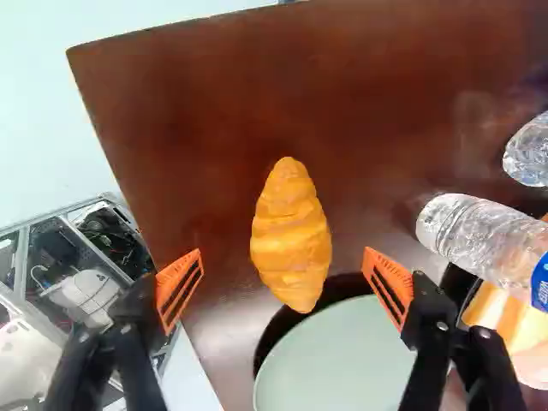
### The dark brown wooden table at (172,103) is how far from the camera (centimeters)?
It's about 15.5 cm away.

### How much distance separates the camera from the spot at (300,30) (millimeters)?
It's roughly 153 mm from the lens.

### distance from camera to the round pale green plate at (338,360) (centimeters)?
Somewhere near 25.2 cm.

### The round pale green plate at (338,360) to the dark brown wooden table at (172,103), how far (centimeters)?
32.1 cm or so.

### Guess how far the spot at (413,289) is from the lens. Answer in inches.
The spot at (413,289) sits about 4.8 in away.

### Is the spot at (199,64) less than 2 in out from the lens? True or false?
False

